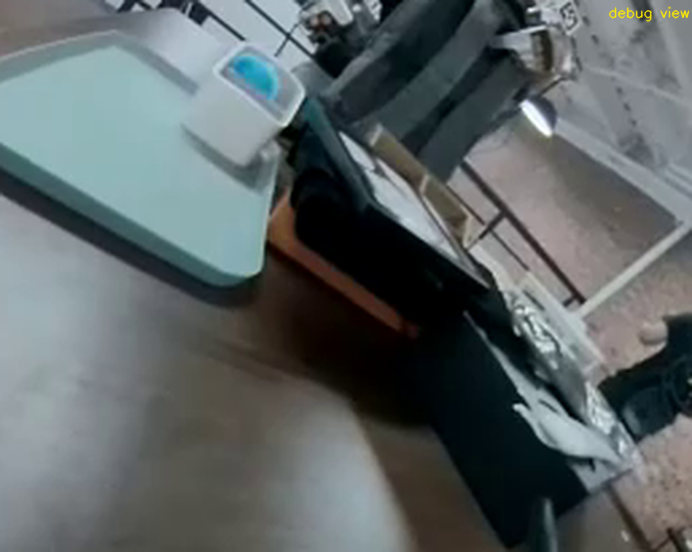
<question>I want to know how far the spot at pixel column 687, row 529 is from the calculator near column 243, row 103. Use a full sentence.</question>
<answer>The vector from the spot at pixel column 687, row 529 to the calculator near column 243, row 103 has a length of 3.74 m.</answer>
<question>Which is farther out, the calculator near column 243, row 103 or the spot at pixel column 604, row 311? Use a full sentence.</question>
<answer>Comparing the spot at pixel column 604, row 311 and the calculator near column 243, row 103, the more distant object is the spot at pixel column 604, row 311.</answer>
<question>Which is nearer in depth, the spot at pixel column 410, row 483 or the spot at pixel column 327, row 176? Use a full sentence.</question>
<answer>In the comparison between the spot at pixel column 410, row 483 and the spot at pixel column 327, row 176, the closer to the camera is the spot at pixel column 410, row 483.</answer>
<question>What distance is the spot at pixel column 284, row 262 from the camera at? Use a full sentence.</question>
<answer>Looking through the camera, the spot at pixel column 284, row 262 is about 0.38 m away.</answer>
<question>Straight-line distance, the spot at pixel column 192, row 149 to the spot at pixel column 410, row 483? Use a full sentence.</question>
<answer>The straight-line distance between the spot at pixel column 192, row 149 and the spot at pixel column 410, row 483 is 0.36 m.</answer>
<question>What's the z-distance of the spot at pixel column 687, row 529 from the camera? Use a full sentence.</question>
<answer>In this image, the depth of the spot at pixel column 687, row 529 is roughly 1.97 m.</answer>
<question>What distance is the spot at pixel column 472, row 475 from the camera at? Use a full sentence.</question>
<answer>The camera sees the spot at pixel column 472, row 475 at a depth of 0.28 m.</answer>
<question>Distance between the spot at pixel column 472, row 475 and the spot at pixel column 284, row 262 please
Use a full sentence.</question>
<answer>The vector from the spot at pixel column 472, row 475 to the spot at pixel column 284, row 262 has a length of 0.24 m.</answer>
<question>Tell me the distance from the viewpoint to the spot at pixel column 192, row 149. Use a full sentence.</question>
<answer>The camera sees the spot at pixel column 192, row 149 at a depth of 0.42 m.</answer>
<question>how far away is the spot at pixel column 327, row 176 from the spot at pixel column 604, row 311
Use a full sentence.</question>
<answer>The straight-line distance between the spot at pixel column 604, row 311 and the spot at pixel column 327, row 176 is 4.33 m.</answer>
